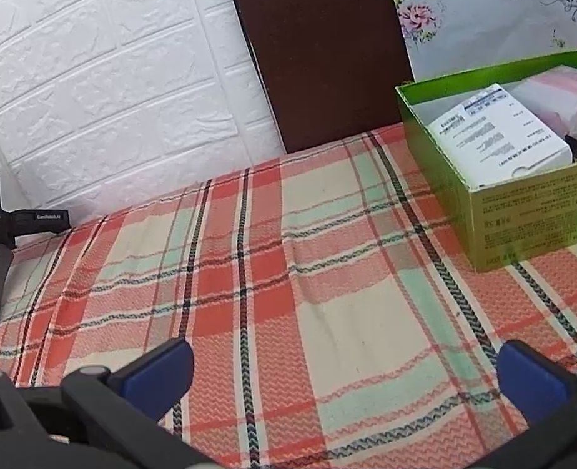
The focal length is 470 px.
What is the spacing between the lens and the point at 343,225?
38.8 centimetres

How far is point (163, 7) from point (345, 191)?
297mm

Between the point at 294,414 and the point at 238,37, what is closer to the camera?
the point at 294,414

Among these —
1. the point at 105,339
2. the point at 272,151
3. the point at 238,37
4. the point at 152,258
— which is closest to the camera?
the point at 105,339

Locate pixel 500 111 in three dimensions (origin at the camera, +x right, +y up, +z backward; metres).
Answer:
(0.152, 0.090, -0.305)

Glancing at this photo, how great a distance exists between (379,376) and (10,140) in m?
0.547

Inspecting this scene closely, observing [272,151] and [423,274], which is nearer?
[423,274]

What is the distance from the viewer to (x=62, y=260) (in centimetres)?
50.5

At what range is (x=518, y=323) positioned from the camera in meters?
0.249

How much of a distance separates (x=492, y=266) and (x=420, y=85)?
0.211 m

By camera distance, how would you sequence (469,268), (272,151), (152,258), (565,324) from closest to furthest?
1. (565,324)
2. (469,268)
3. (152,258)
4. (272,151)

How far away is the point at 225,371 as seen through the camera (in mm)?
299

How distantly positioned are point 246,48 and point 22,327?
15.36 inches

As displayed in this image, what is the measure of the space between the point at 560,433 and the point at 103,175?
1.957 ft

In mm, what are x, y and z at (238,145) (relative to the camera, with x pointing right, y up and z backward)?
(-63, 109, -568)

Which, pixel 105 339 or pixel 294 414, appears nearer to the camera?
pixel 294 414

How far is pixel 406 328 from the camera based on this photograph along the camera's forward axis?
0.907 ft

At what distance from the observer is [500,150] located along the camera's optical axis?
27.9 cm

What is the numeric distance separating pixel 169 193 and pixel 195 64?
0.532 feet

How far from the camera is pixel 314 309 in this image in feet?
1.034

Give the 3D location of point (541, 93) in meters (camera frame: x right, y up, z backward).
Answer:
(0.220, 0.126, -0.354)

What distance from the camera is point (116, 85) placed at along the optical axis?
51.5 cm

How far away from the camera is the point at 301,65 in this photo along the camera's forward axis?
0.506 meters
